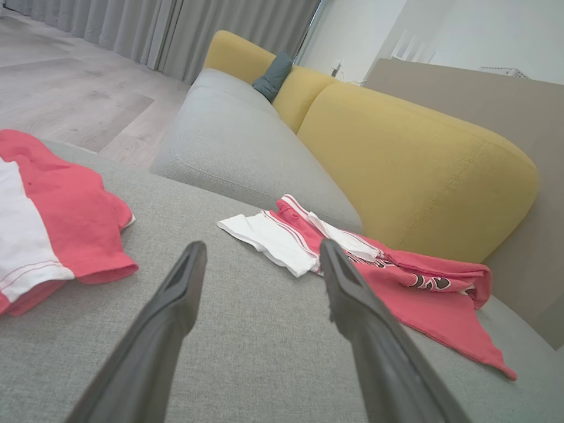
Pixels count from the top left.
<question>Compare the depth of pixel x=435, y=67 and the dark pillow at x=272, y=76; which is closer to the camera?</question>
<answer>pixel x=435, y=67</answer>
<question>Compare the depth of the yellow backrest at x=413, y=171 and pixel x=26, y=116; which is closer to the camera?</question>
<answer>yellow backrest at x=413, y=171</answer>
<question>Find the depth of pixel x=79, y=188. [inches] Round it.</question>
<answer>9</answer>
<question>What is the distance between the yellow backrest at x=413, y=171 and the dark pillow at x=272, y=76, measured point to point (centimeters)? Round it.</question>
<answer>189</answer>
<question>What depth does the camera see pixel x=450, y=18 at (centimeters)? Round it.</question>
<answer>175</answer>
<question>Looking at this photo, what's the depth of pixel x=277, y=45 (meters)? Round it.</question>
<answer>3.45</answer>
